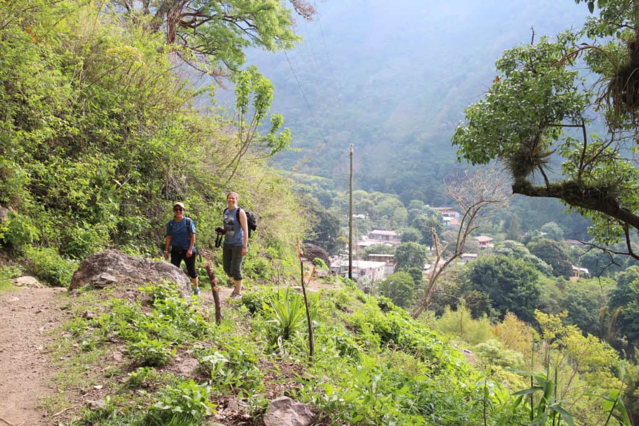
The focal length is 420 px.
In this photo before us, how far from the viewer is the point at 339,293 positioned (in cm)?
941

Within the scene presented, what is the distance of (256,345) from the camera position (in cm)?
394

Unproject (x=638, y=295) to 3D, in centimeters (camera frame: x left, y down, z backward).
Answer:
(-2320, 599, -3023)

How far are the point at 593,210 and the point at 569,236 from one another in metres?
67.4

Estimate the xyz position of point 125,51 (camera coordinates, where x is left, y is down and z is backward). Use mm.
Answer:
(4047, -3376, -8688)

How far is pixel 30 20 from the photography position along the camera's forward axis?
7496mm

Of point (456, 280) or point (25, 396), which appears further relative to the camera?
point (456, 280)

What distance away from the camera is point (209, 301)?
19.1ft

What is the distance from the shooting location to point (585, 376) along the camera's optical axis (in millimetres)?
25672

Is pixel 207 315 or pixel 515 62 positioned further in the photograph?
pixel 515 62

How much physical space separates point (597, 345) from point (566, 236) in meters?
43.9

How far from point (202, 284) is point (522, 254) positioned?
145 ft

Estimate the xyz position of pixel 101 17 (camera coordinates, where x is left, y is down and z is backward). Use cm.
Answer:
(534, -480, -1019)

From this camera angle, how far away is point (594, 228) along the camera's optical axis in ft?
22.7

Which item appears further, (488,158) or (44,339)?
(488,158)

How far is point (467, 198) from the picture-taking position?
56.7 feet

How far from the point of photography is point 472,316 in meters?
38.1

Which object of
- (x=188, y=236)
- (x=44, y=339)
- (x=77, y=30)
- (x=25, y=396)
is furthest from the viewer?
(x=77, y=30)

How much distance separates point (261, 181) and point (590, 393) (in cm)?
1136

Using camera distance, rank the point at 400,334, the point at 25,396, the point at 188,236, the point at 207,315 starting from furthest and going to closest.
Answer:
the point at 400,334, the point at 188,236, the point at 207,315, the point at 25,396

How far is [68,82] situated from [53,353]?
6.65 meters

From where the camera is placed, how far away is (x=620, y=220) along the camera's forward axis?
6098mm

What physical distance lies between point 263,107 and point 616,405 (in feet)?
30.7
